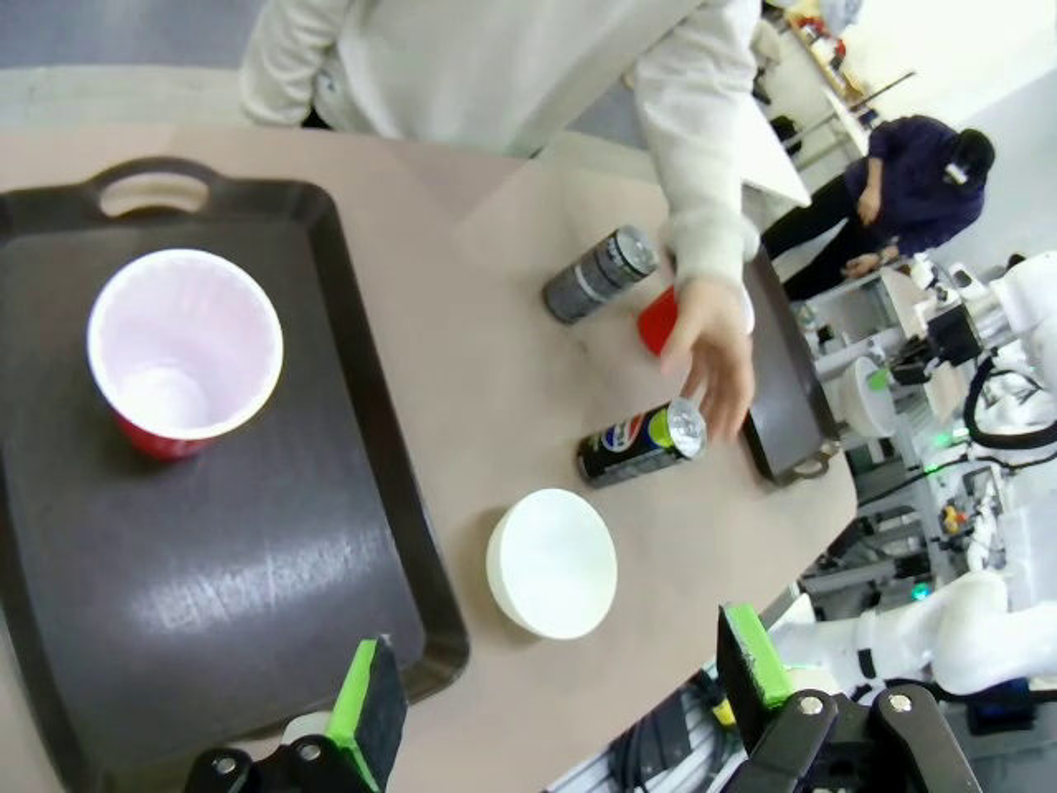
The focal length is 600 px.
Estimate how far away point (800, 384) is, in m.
0.922
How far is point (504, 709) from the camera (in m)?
0.415
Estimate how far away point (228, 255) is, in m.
0.392
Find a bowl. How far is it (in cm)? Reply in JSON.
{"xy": [552, 554], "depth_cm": 43.7}
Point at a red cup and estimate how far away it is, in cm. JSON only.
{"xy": [651, 314], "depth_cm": 66.0}
